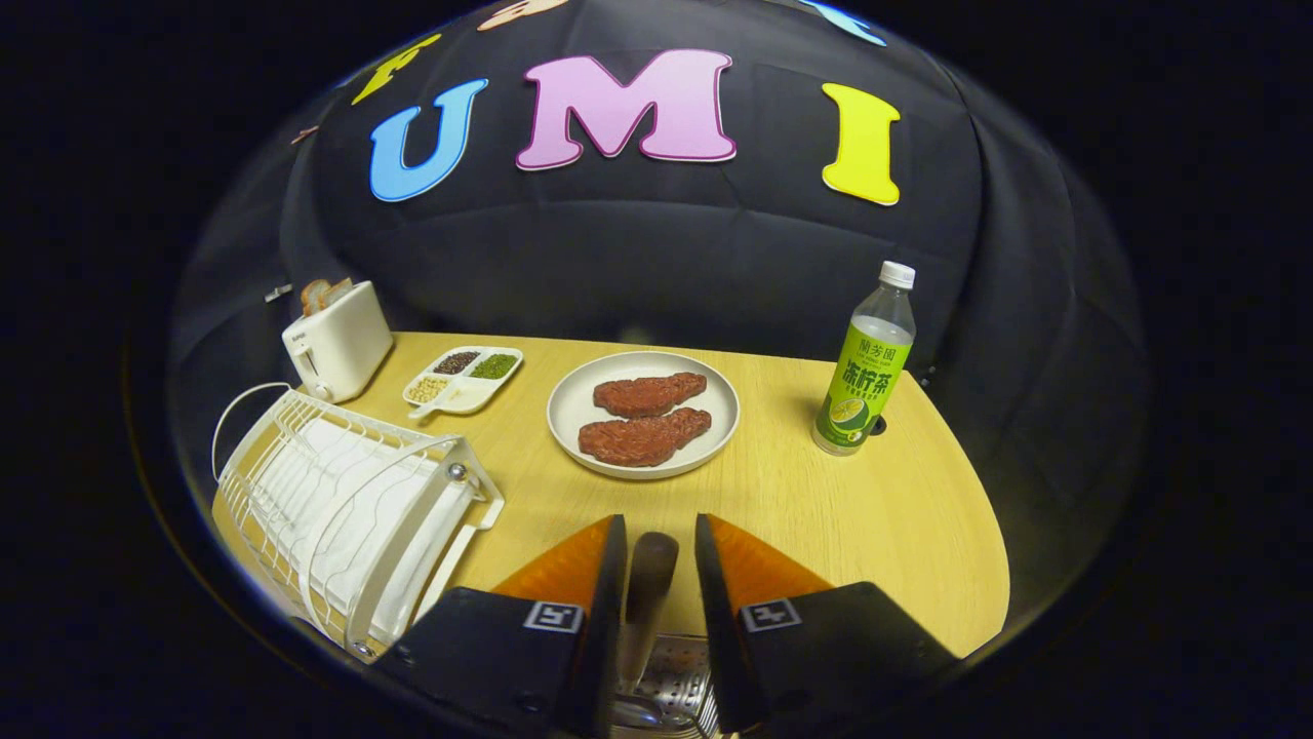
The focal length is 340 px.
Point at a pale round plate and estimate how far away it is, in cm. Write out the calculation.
Position in the image: (571, 412)
Edges: (547, 415), (739, 415)
Apparent size = 739 − 547 = 192 px
Actual size ≈ 19.5 cm
Depth = focal length × actual size ÷ apparent size = 340 × 19.5 ÷ 192 = 34.5 cm
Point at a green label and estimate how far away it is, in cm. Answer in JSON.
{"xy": [868, 371], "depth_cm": 24.5}
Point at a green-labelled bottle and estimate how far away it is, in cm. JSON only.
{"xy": [882, 329], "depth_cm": 22.7}
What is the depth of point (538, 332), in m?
0.58
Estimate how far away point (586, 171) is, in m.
0.41
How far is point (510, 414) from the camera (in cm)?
35.5
